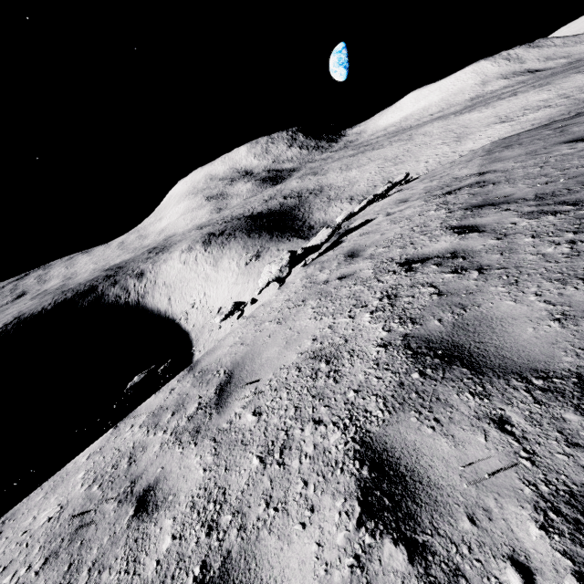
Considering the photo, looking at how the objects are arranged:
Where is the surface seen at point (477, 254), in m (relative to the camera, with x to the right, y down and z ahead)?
(2.29, -0.47, 3.61)

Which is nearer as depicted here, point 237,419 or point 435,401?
point 435,401

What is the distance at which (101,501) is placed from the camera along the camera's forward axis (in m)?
2.71

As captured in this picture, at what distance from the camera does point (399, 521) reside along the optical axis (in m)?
1.43

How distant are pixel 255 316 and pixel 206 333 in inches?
2062

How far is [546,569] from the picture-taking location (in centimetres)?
112

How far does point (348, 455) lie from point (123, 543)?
180 centimetres

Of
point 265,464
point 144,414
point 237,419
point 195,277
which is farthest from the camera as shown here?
point 195,277

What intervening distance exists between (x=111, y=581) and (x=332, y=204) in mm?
80723

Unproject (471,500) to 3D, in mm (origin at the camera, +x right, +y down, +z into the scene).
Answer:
(859, 999, 1398)

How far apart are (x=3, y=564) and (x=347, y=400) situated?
10.8 ft

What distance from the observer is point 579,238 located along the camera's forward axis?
3.06 m

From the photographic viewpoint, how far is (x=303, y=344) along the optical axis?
361cm

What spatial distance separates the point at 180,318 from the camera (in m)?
63.6

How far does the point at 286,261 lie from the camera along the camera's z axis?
25.9ft

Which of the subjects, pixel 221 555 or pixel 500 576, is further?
pixel 221 555

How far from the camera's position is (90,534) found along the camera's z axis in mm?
2383

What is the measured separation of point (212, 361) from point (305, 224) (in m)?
69.7

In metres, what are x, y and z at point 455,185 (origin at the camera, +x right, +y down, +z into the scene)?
(4.19, -2.72, 7.48)

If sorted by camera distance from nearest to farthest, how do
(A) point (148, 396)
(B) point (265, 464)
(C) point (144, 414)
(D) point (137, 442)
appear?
(B) point (265, 464)
(D) point (137, 442)
(C) point (144, 414)
(A) point (148, 396)

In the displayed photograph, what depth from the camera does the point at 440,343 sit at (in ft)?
8.00

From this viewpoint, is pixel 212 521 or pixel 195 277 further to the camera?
pixel 195 277

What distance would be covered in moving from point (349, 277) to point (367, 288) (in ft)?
2.91
